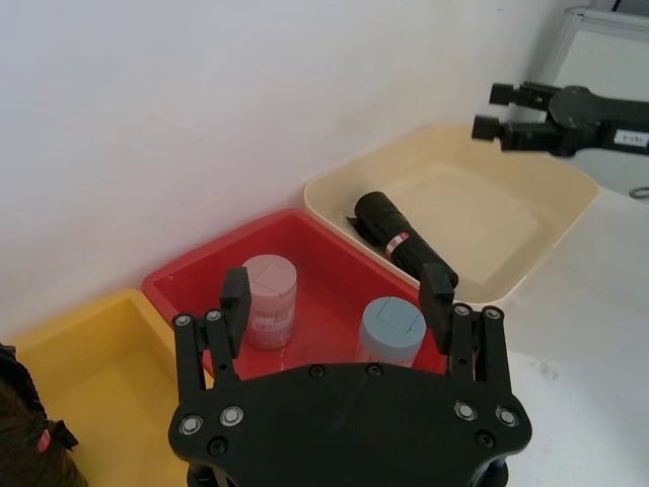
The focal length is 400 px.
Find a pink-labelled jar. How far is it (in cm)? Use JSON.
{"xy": [271, 273], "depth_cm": 34.6}
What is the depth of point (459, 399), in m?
0.105
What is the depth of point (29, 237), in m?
0.264
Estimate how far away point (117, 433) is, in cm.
30.4
